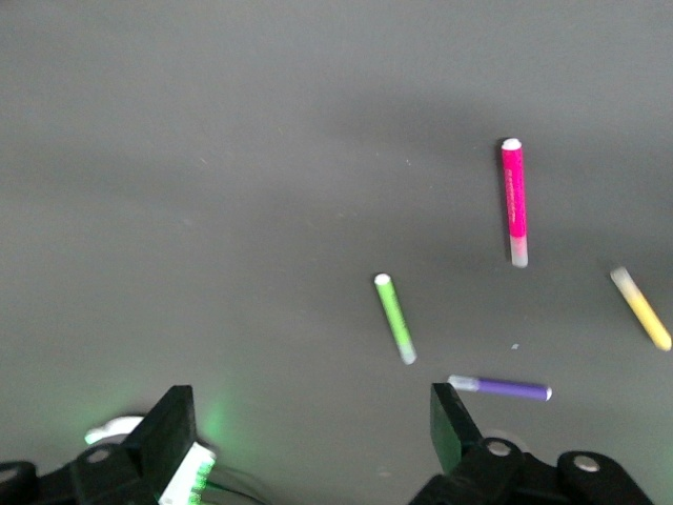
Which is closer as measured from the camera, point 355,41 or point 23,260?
point 355,41

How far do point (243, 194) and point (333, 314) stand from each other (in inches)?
6.78

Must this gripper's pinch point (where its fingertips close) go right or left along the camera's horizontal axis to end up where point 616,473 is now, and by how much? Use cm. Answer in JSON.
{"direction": "right", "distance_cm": 7.4}

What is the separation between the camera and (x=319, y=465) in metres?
0.648

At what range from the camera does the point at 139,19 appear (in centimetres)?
32.0

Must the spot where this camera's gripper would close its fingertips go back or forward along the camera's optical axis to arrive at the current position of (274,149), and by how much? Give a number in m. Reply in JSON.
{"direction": "forward", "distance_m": 0.208}

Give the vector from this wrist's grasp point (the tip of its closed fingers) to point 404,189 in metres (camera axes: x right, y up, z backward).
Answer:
(0.071, 0.126, -0.223)

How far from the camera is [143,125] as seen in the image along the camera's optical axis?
1.200 feet

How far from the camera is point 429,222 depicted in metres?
0.404

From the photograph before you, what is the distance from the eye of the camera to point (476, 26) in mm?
311

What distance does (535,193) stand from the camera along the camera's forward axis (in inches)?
15.00

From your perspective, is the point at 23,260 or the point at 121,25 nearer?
the point at 121,25

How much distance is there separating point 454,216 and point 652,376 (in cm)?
35.0

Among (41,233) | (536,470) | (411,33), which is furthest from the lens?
(41,233)

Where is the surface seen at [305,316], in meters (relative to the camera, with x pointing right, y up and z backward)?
(-0.040, -0.069, -0.478)

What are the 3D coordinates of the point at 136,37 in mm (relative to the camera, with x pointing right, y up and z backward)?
(-165, 178, -327)

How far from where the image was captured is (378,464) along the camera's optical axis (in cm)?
63.7

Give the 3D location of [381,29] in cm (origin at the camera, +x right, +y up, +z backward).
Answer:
(3.2, 17.7, -31.5)

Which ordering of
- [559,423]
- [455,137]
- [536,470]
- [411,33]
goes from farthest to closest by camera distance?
[559,423] > [455,137] > [411,33] > [536,470]

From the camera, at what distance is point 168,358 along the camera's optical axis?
53.1cm

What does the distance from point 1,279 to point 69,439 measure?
1.049 feet

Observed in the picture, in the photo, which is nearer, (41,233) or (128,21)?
(128,21)

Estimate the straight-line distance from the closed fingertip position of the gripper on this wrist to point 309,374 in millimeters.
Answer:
379

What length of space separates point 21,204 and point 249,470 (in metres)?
0.512

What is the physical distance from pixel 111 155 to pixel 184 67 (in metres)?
0.115

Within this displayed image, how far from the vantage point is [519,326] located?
1.543 feet
